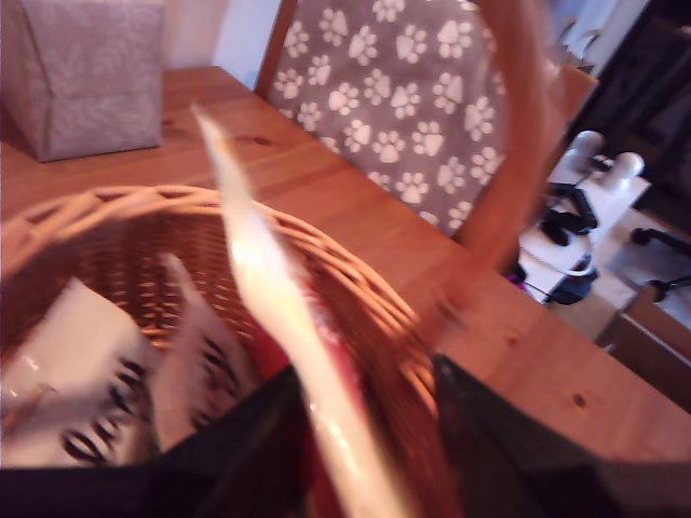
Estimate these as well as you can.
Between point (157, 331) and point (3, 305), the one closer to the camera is point (3, 305).
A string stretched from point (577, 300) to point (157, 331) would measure 121.6 centimeters.
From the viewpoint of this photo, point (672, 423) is 37.0 centimeters away.
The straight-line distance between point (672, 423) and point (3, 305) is 42.8 centimeters.
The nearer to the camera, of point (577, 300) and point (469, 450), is point (469, 450).
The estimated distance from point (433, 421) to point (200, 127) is 40.3 centimeters.
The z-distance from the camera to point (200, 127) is 48.1 centimeters.
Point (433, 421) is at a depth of 17.2 centimeters.
